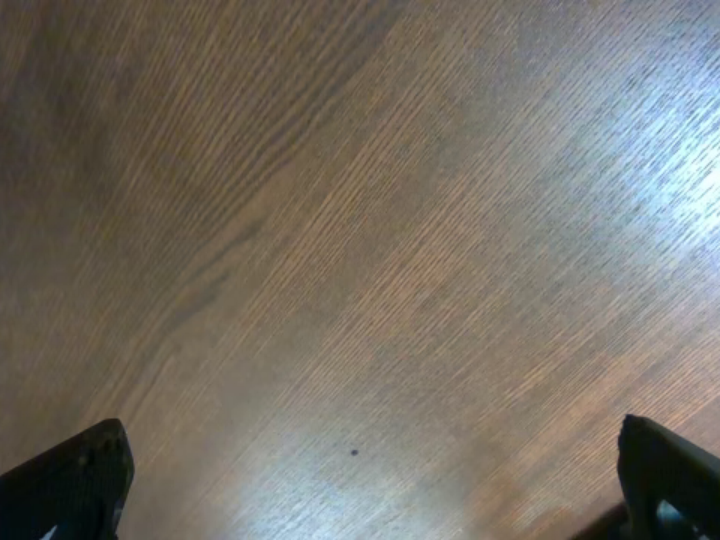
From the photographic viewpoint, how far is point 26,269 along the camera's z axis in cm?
27.6

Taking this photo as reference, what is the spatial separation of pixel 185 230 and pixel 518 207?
177mm

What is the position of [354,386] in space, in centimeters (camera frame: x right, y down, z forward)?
(-0.3, 7.2, 30.3)

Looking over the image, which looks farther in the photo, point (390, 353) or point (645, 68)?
point (390, 353)

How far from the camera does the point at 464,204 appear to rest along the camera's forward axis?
0.251 metres

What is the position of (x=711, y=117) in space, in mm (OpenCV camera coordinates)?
(168, -73, 229)

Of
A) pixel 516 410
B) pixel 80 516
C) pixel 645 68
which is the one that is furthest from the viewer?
pixel 516 410

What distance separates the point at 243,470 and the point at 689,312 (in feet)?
0.976

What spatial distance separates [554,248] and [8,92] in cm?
28.7

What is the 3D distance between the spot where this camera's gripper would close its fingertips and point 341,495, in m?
0.279

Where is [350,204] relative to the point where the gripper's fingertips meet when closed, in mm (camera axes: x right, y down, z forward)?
(-5, -68, 159)

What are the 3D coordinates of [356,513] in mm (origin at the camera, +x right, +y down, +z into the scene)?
(-3, 176, 351)

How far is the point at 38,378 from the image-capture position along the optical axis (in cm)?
30.9

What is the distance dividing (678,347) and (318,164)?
234 millimetres

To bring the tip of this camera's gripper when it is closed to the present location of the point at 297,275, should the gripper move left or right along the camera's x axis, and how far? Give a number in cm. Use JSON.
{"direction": "left", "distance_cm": 3.5}

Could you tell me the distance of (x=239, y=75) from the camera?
0.229 meters

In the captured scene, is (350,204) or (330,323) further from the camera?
(330,323)

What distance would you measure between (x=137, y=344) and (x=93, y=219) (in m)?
0.080

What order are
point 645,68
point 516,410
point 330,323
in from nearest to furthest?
point 645,68 < point 330,323 < point 516,410

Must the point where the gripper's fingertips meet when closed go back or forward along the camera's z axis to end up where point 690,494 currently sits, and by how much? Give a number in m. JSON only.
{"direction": "back", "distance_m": 0.026}

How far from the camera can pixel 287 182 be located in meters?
0.250

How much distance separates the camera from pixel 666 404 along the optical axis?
301 mm

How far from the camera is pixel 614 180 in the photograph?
0.243 metres

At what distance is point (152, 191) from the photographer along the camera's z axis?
10.01 inches

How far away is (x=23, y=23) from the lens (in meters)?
0.222

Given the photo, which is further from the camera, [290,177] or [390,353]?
[390,353]

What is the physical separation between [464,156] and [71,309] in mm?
241
